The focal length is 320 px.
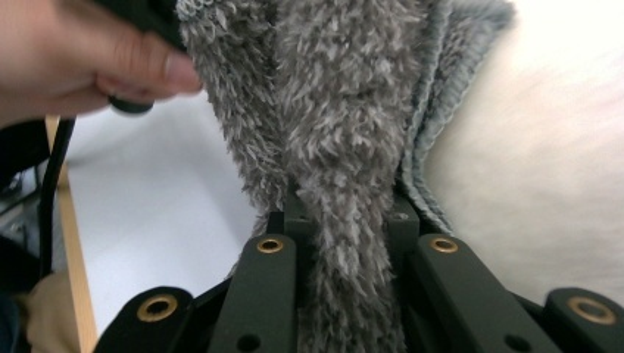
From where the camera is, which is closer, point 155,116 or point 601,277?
point 601,277

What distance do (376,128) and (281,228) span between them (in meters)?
0.035

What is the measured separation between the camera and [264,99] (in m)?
0.095

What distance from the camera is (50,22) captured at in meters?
0.128

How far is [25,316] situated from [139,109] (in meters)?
0.209

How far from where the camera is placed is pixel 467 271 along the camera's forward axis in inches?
2.50

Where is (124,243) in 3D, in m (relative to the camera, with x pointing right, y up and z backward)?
(-0.128, -0.046, -0.218)

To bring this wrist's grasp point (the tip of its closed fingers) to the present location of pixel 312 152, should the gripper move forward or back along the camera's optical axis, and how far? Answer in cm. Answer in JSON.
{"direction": "back", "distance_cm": 3.2}

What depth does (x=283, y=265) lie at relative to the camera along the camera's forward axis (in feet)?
0.217

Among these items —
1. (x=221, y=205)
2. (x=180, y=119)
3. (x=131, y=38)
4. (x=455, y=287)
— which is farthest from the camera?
(x=180, y=119)

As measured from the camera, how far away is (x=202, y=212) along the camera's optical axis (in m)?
0.215

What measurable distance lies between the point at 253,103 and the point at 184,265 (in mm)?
141

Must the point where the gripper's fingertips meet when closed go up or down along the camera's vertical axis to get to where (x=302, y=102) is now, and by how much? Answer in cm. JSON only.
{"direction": "up", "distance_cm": 2.6}

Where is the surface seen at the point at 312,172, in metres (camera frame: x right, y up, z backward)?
(0.000, 0.001, -0.082)

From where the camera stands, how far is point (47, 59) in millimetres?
137

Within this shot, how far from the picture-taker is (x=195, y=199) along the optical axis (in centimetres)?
22.2

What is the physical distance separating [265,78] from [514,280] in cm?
14.2

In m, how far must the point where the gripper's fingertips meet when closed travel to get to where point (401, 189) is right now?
0.029

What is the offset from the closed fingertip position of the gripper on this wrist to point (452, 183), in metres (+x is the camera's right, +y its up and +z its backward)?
(0.068, 0.003, -0.061)

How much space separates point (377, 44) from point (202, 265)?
0.166 metres

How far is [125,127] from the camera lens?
0.930 ft

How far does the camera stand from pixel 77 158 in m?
0.279

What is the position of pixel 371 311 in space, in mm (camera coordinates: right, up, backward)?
(14, -31, -74)

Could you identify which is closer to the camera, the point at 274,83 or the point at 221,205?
the point at 274,83

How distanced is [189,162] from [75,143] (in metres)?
0.134

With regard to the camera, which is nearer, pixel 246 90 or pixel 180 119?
pixel 246 90

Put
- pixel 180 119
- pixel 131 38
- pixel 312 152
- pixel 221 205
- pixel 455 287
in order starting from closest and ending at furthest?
pixel 455 287, pixel 312 152, pixel 131 38, pixel 221 205, pixel 180 119
